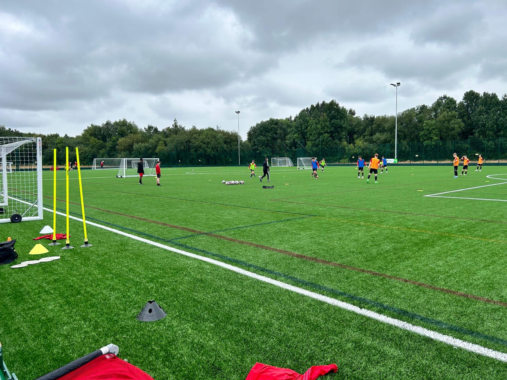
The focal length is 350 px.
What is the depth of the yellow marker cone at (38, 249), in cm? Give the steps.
Endpoints: (28, 253), (48, 250)
Physical size ≈ 35.8 cm
Size in pixels = √((48 - 28)² + (253 - 250)²) = 20 px
Distance from the camera = focal length · physical size / size in pixels = 350 · 35.8 / 20 = 626.5 cm
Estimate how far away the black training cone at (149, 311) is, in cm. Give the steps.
Endpoints: (137, 315), (166, 315)
Physical size ≈ 30.7 cm
Size in pixels = 166 - 137 = 29 px
Distance from the camera = focal length · physical size / size in pixels = 350 · 30.7 / 29 = 370.5 cm
